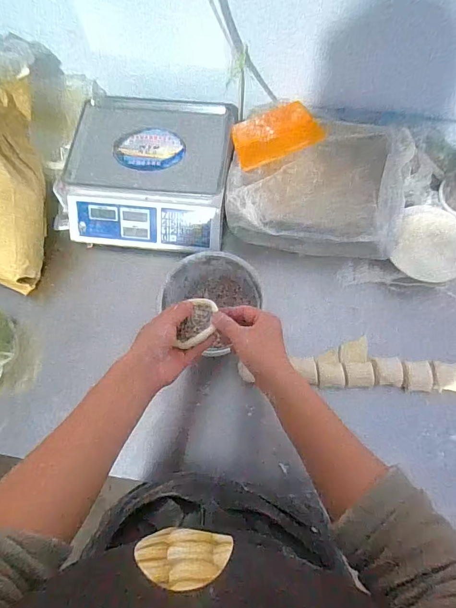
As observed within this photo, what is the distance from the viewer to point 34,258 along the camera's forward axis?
77.7 centimetres

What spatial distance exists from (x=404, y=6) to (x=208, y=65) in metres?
0.402

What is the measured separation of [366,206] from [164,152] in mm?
436

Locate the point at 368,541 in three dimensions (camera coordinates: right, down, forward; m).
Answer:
(0.135, 0.227, 0.352)

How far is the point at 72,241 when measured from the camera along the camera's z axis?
0.840m

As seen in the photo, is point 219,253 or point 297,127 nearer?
point 219,253

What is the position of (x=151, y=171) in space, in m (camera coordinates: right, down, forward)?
(-0.162, -0.283, 0.785)

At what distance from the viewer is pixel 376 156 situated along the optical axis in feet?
2.546

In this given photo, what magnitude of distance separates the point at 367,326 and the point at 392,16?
1.992 feet

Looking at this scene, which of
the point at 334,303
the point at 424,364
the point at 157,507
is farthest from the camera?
the point at 334,303

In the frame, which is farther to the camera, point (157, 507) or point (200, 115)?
point (200, 115)

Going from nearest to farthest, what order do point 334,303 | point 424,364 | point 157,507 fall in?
point 157,507 < point 424,364 < point 334,303

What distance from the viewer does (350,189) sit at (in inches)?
30.08

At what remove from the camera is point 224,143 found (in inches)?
30.61

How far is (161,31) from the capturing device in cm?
80.2

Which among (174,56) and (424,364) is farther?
(174,56)

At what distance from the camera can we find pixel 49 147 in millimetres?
909

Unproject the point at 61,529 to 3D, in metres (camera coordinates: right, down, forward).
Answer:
(-0.161, 0.217, 0.354)

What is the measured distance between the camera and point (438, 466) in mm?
680

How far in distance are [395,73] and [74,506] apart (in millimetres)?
959

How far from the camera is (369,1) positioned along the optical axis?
27.79 inches

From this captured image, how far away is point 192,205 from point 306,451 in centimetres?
53.3

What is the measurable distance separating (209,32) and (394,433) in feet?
2.963
